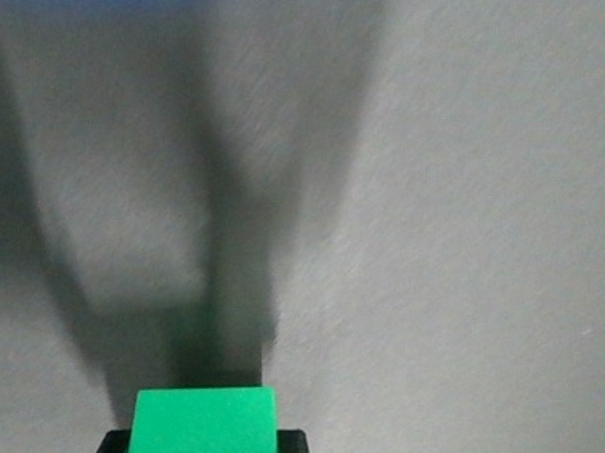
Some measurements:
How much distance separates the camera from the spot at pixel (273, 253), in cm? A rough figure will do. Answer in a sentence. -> Seen from the camera, the spot at pixel (273, 253) lies at a depth of 15 cm.
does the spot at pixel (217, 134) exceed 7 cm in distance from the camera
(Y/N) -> Y
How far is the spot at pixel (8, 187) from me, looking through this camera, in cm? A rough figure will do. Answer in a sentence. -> Relative to the camera, the spot at pixel (8, 187) sits at a depth of 13 cm.
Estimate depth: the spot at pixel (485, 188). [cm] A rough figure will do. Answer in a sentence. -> Along the camera's viewing axis, the spot at pixel (485, 188) is 15 cm out.
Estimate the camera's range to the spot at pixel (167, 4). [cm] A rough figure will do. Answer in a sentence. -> The distance between the lens and the spot at pixel (167, 4) is 11 cm.
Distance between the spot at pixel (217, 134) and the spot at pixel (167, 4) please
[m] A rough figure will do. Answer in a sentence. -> The distance of the spot at pixel (217, 134) from the spot at pixel (167, 4) is about 0.03 m.
